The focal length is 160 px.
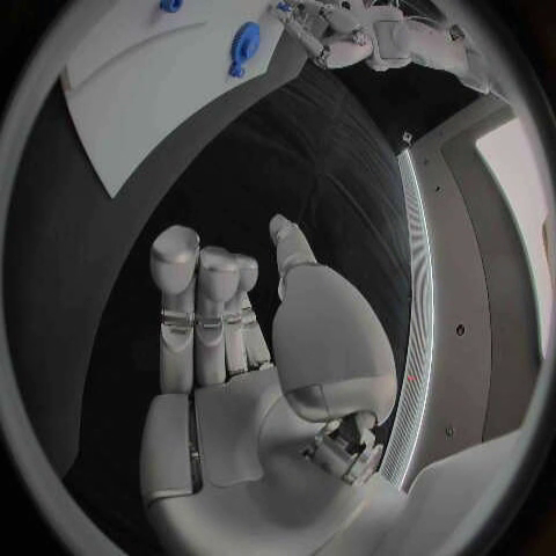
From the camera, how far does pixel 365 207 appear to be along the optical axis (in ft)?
3.529

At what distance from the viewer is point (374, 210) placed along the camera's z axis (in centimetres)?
115.8

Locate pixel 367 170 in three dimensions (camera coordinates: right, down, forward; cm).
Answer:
(93.5, -85.4, 125.2)

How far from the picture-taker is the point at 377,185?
1.299 meters

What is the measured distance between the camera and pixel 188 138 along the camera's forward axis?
189mm

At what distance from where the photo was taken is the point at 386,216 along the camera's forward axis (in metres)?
1.279

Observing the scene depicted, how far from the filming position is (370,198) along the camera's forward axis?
45.52 inches

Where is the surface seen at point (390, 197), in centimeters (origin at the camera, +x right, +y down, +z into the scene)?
(139.8, -76.9, 146.2)

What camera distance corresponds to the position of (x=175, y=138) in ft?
0.521

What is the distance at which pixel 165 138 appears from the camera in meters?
0.139

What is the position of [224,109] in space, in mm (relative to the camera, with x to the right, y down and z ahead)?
(-98, -267, 230)

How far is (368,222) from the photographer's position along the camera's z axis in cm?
106.6
